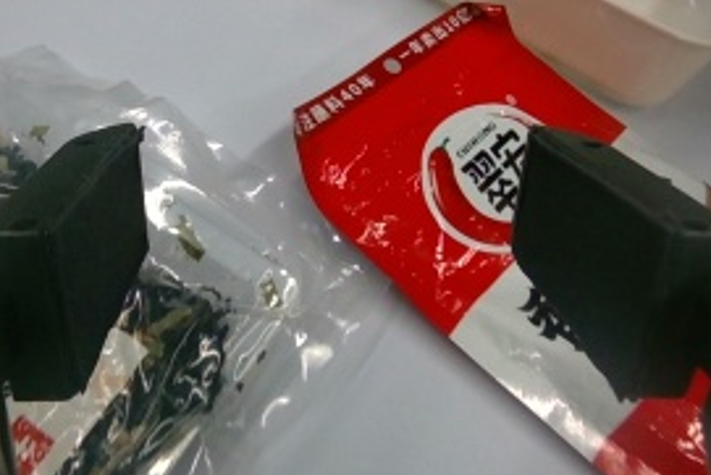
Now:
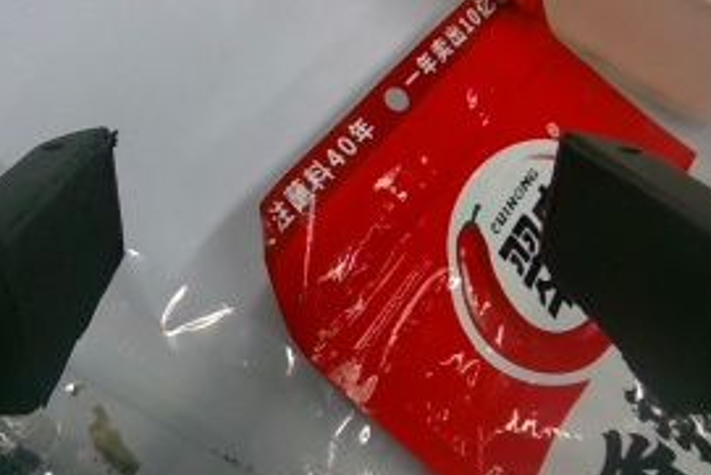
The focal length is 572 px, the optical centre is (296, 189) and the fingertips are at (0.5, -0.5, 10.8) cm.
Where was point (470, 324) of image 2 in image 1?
[435, 207]
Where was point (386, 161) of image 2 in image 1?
[383, 102]
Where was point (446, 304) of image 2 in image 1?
[418, 192]
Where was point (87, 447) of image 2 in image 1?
[174, 239]
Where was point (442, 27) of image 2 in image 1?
[429, 25]
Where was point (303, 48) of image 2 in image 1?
[331, 41]
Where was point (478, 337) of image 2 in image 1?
[440, 216]
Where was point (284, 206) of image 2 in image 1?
[309, 116]
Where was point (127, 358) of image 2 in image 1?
[201, 197]
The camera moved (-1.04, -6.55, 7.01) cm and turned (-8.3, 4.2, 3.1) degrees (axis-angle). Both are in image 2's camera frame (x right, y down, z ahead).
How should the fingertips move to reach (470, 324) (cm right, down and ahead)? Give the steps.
Match in image 1: (435, 207)
Lens distortion: small
Corrected for the turn = (435, 207) rotated by (8.3, -4.2, -3.1) degrees = (391, 118)
Parallax in y = 118 - 324 = -206 px
Pixels from centre = 118 - 189 = -71 px
Depth = (focal length × move down - pixels from centre × move ahead) / parallax = (572 × (-6.55) - (-71) × 7.01) / (-206) = (-3746.6 - (-497.71)) / (-206) = -3248.89 / (-206) = 15.8 cm
Right of the camera = (x - centre x) × depth / focal length = (470 - 296) × 15.8 / 572 = 4.8 cm
Down from the camera = (y - centre y) × depth / focal length = (324 - 189) × 15.8 / 572 = 3.7 cm
Offset = (right, down, depth) - fingertips = (4.8, 3.7, 15.8) - (0.5, -0.5, 10.8) = (4.3, 4.2, 5.0) cm
If I closed now, would that point be between the fingertips? no
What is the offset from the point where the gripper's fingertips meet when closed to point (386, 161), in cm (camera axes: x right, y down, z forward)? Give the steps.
Match in image 1: (383, 102)
Lens distortion: small
Corrected for the turn = (383, 102) rotated by (8.3, -4.2, -3.1) degrees = (335, 12)
Parallax in y = 12 - 161 = -149 px
Pixels from centre = 12 - 189 = -177 px
Depth = (focal length × move down - pixels from centre × move ahead) / parallax = (572 × (-6.55) - (-177) × 7.01) / (-149) = (-3746.6 - (-1240.77)) / (-149) = -2505.83 / (-149) = 16.8 cm
Right of the camera = (x - centre x) × depth / focal length = (386 - 296) × 16.8 / 572 = 2.6 cm
Down from the camera = (y - centre y) × depth / focal length = (161 - 189) × 16.8 / 572 = -0.8 cm
Offset = (right, down, depth) - fingertips = (2.6, -0.8, 16.8) - (0.5, -0.5, 10.8) = (2.1, -0.3, 6.0) cm
If I closed now, would that point be between the fingertips? no
